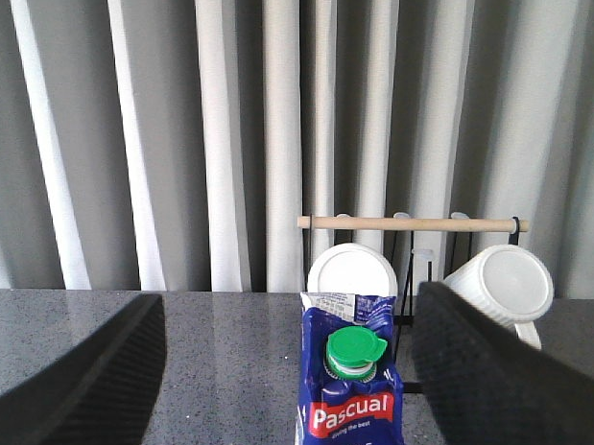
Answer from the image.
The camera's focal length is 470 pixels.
Question: Which of the spot at pixel (x=154, y=391) and the spot at pixel (x=49, y=177) is at the front, depth-wise?
Answer: The spot at pixel (x=154, y=391)

Question: Please tell me the depth of the spot at pixel (x=458, y=399) as seen from the camera. (Unit: millimeters)
Answer: 91 mm

Question: Range to the spot at pixel (x=318, y=405)? (Unit: millimeters)
Answer: 270 mm

Question: Can you tell how far the spot at pixel (x=154, y=86) is from the camera? (Unit: millimeters)
Answer: 606 mm

